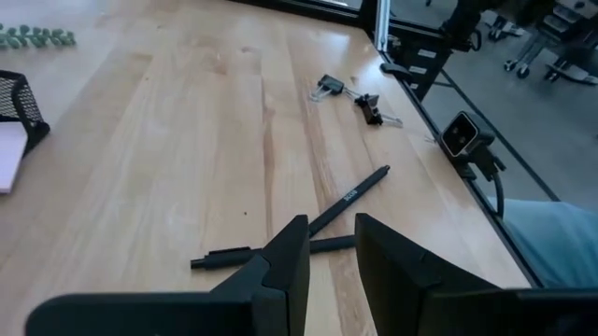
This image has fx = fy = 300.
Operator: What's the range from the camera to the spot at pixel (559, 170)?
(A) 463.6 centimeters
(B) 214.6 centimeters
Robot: B
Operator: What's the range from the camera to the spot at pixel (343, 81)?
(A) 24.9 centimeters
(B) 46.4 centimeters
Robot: B
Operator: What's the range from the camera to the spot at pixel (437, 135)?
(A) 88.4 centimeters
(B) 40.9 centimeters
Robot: B
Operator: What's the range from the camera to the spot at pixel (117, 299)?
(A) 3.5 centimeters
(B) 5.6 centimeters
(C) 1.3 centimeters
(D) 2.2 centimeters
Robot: A
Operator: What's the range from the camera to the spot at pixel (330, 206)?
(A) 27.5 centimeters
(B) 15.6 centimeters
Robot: A
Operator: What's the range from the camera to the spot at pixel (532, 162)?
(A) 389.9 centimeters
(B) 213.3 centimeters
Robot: B
